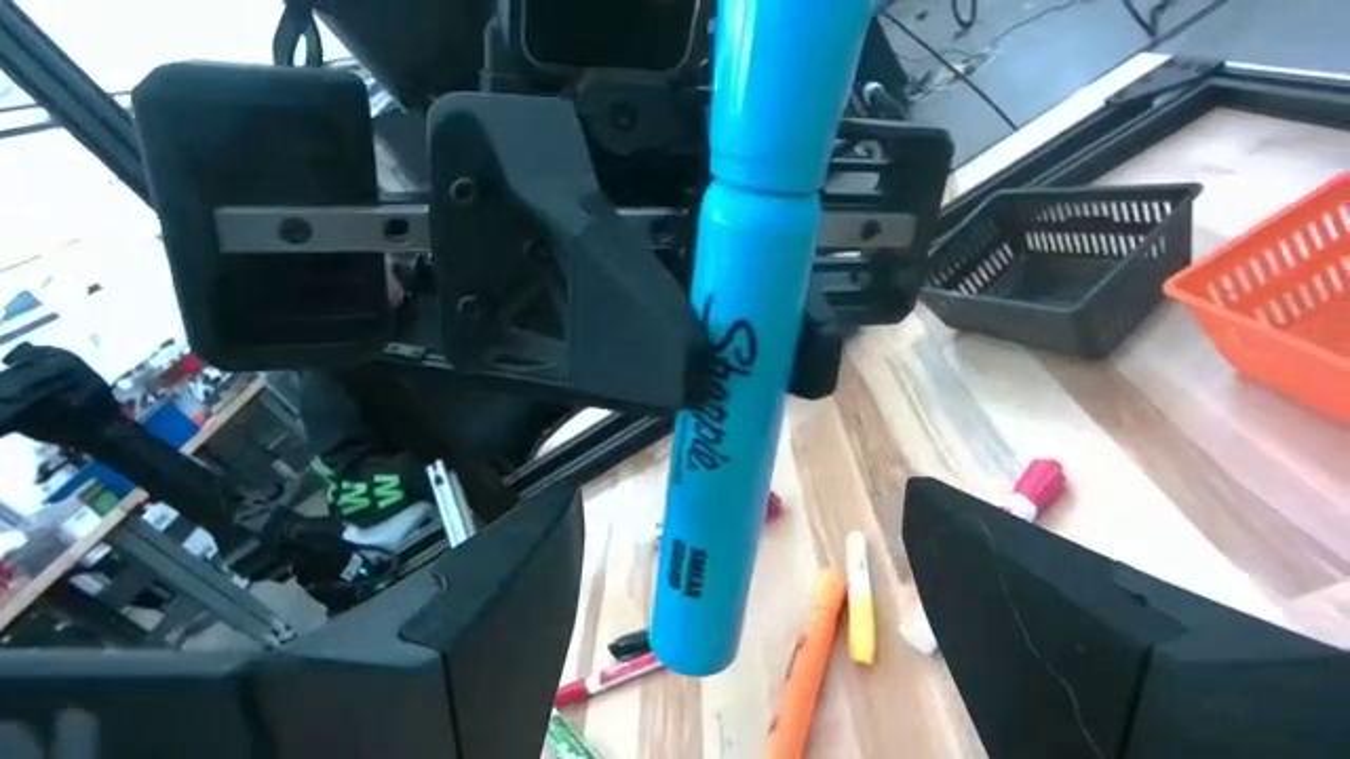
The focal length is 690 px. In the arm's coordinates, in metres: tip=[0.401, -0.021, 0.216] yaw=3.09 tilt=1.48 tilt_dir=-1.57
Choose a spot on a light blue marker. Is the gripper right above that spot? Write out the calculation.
Light blue marker: at (789, 41)
Spot straight below the gripper: (743, 500)
Gap right in the picture ~ 0.037 m
Gap up in the picture ~ 0.002 m
Picture right, in the arm's axes = (cos(yaw), sin(yaw)) = (cos(3.09), sin(3.09)) = (-0.999, 0.052)
Picture up, in the arm's axes = (-sin(yaw), cos(yaw)) = (-0.052, -0.999)
Move = gap right * picture right + gap up * picture up = 0.037 * (-0.999, 0.052) + 0.002 * (-0.052, -0.999) = (-0.037, 0.000) m
New position = tip + move = (0.401, -0.021) + (-0.037, 0.000) = (0.364, -0.021) m
Length of the move = sqrt((-0.037)**2 + 0.000**2) = 0.037 m
Lined up (within 0.02 m)? 0.037 >= 0.02, so no
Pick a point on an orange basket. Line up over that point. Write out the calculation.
Orange basket: at (1262, 294)
Spot straight below the gripper: (743, 500)
Gap right in the picture ~ 0.211 m
Gap up in the picture ~ 0.229 m
Picture right, in the arm's axes = (cos(yaw), sin(yaw)) = (cos(3.09), sin(3.09)) = (-0.999, 0.052)
Picture up, in the arm's axes = (-sin(yaw), cos(yaw)) = (-0.052, -0.999)
Move = gap right * picture right + gap up * picture up = 0.211 * (-0.999, 0.052) + 0.229 * (-0.052, -0.999) = (-0.223, -0.218) m
New position = tip + move = (0.401, -0.021) + (-0.223, -0.218) = (0.178, -0.239) m
Length of the move = sqrt((-0.223)**2 + (-0.218)**2) = 0.312 m
Already lined up (within 0.02 m)? 0.312 >= 0.02, so no
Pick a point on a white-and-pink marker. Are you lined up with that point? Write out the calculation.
White-and-pink marker: at (1043, 483)
Spot straight below the gripper: (743, 500)
Gap right in the picture ~ 0.077 m
Gap up in the picture ~ 0.198 m
Picture right, in the arm's axes = (cos(yaw), sin(yaw)) = (cos(3.09), sin(3.09)) = (-0.999, 0.052)
Picture up, in the arm's axes = (-sin(yaw), cos(yaw)) = (-0.052, -0.999)
Move = gap right * picture right + gap up * picture up = 0.077 * (-0.999, 0.052) + 0.198 * (-0.052, -0.999) = (-0.087, -0.194) m
New position = tip + move = (0.401, -0.021) + (-0.087, -0.194) = (0.314, -0.215) m
Length of the move = sqrt((-0.087)**2 + (-0.194)**2) = 0.213 m
Lined up (within 0.02 m)? 0.213 >= 0.02, so no
